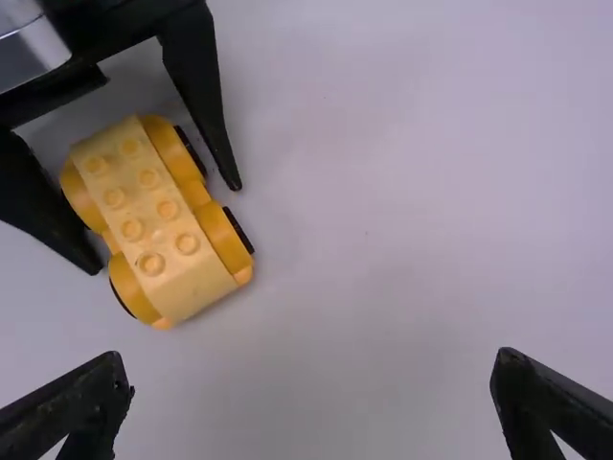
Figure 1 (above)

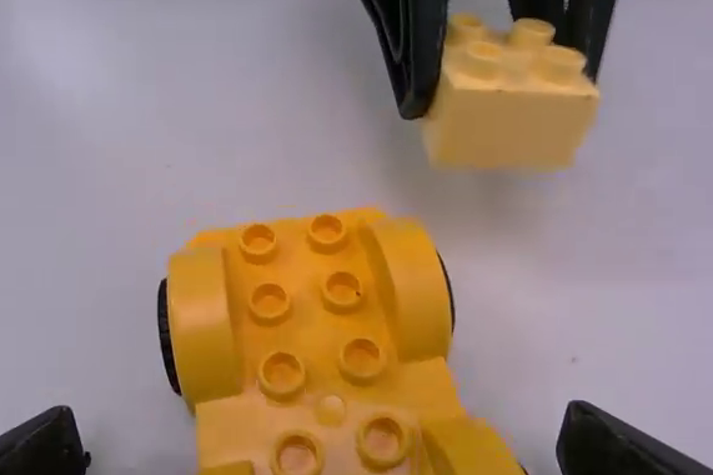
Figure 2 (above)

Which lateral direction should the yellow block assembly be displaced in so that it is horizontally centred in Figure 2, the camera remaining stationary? Left
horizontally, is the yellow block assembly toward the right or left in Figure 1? Left
